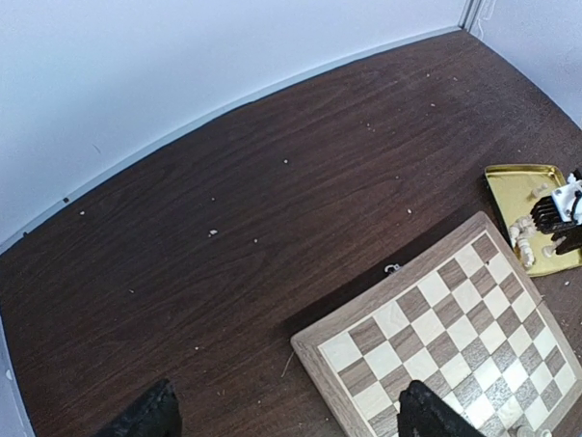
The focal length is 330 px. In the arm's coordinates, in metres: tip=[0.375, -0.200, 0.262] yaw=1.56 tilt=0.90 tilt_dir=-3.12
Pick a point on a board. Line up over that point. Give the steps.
Board: pixel (461, 323)
Where the gripper would land: (299, 391)
Gap right in the picture ≈ 0.178 m
Gap up in the picture ≈ 0.060 m
Picture right, in the arm's axes = (cos(yaw), sin(yaw)) = (cos(1.56), sin(1.56)) = (0.011, 1.000)
Picture up, in the arm's axes = (-sin(yaw), cos(yaw)) = (-1.000, 0.011)
Move = gap right × picture right + gap up × picture up = 0.178 × (0.011, 1.000) + 0.060 × (-1.000, 0.011) = (-0.058, 0.179) m
Goal = tip + move = (0.375, -0.200) + (-0.058, 0.179) = (0.317, -0.021) m
Distance to move = √((-0.058)² + 0.179²) = 0.188 m
Lined up before moving (within 0.02 m)? 0.188 ≥ 0.02, so no
